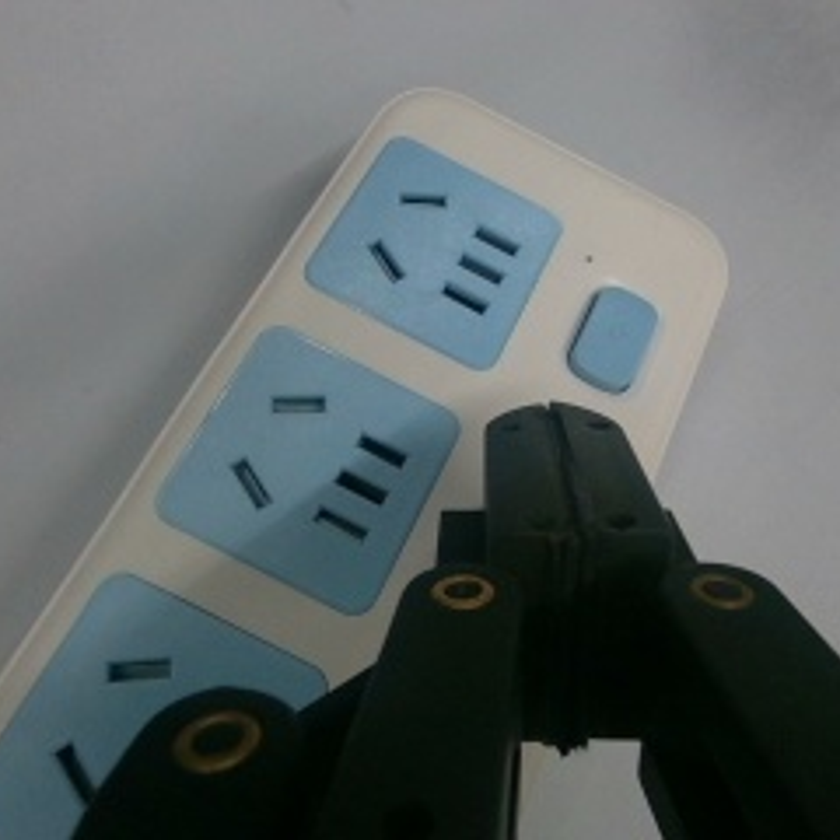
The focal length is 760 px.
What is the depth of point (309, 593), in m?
0.107
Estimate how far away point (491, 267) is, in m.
0.128
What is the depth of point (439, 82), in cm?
17.4
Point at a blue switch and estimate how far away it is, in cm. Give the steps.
Location: (614, 334)
Opposite edges: (579, 325), (647, 354)
Apparent size = √((647 − 579)² + (354 − 325)²) = 74 px
True size ≈ 1.2 cm
Distance from the camera = focal length × true size ÷ apparent size = 760 × 1.2 ÷ 74 = 12.3 cm
